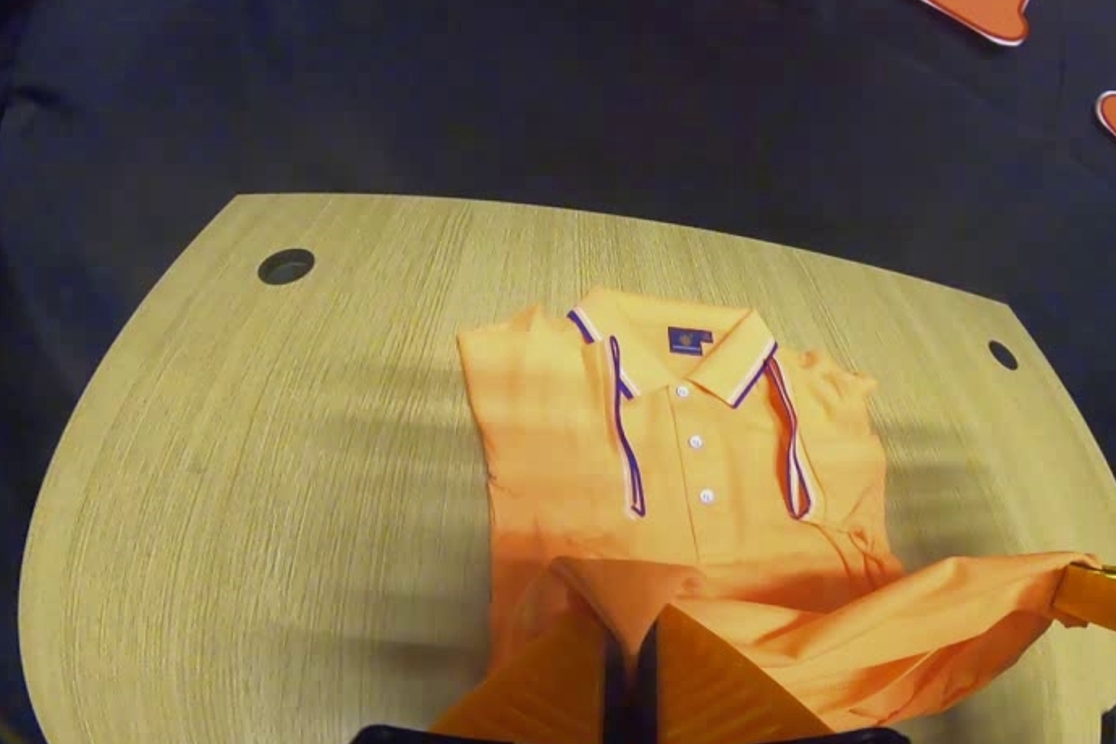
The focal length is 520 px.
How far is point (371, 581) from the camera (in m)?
0.255
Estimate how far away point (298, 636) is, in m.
0.217
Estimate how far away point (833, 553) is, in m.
0.325
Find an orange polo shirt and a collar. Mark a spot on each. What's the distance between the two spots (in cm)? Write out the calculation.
Orange polo shirt: at (683, 450), depth ≈ 36.6 cm
Collar: at (727, 372), depth ≈ 41.8 cm
Gap across the image ≈ 7.8 cm
Depth gap = 41.8 − 36.6 = 5.2 cm
Total distance = √(gap across the image² + depth gap²) = √(7.8² + 5.2²) = 9.4 cm
